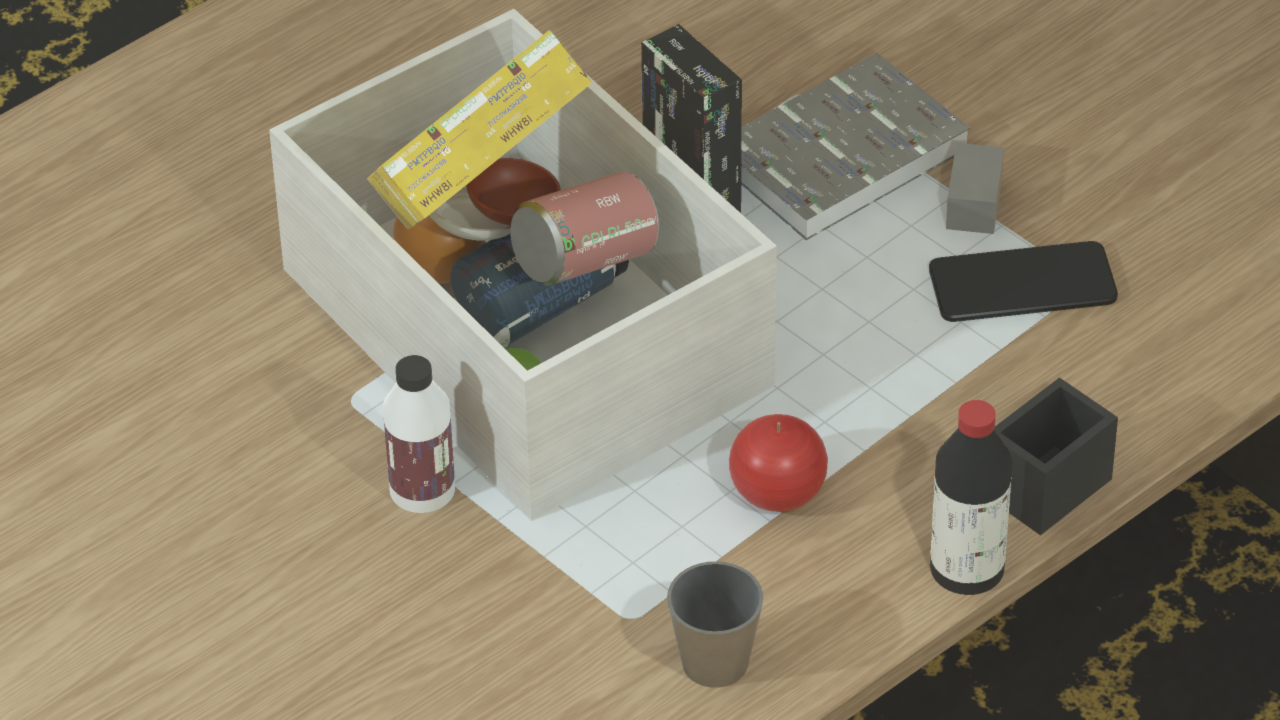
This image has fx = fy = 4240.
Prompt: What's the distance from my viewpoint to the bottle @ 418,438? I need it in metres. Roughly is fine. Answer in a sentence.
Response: The camera is 3.5 m from the bottle @ 418,438.

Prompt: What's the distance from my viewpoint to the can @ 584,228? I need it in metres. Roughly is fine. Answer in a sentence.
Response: The camera is 3.6 m from the can @ 584,228.

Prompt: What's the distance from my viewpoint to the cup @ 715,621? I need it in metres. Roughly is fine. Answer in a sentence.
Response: The camera is 3.5 m from the cup @ 715,621.

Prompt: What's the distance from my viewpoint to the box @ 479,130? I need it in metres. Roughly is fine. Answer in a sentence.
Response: The camera is 3.5 m from the box @ 479,130.

